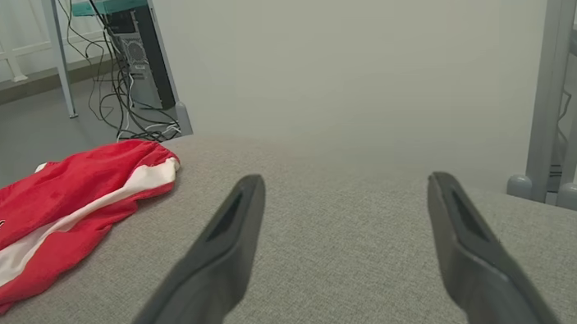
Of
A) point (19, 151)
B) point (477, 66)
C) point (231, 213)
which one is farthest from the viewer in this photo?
point (19, 151)

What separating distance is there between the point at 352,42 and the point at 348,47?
15mm

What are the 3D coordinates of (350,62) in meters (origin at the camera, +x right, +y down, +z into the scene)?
(0.117, -0.186, 0.741)

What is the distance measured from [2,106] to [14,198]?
216.5cm

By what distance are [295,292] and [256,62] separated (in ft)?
2.296

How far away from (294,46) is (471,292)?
30.97 inches

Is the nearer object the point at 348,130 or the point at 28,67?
the point at 348,130

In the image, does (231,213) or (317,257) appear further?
(317,257)

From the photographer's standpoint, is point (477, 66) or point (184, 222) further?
point (477, 66)

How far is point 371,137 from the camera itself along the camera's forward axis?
0.794 m

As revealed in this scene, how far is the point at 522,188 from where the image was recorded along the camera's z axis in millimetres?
627

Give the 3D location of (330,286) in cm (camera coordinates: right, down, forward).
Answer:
(3.1, 8.9, 29.9)

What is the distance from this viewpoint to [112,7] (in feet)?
4.292

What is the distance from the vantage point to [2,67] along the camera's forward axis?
2.224m

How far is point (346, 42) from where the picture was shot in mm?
726

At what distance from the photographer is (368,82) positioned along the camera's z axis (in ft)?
2.417

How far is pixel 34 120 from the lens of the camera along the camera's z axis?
1.921m

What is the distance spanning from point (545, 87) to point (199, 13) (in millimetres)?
772

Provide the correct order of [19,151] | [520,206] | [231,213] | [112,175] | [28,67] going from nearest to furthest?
[231,213] → [520,206] → [112,175] → [19,151] → [28,67]

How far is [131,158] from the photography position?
468mm

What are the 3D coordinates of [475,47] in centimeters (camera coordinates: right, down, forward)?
(28.3, -17.3, 57.2)

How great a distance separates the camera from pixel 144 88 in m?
1.488

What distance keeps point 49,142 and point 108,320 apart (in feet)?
5.159
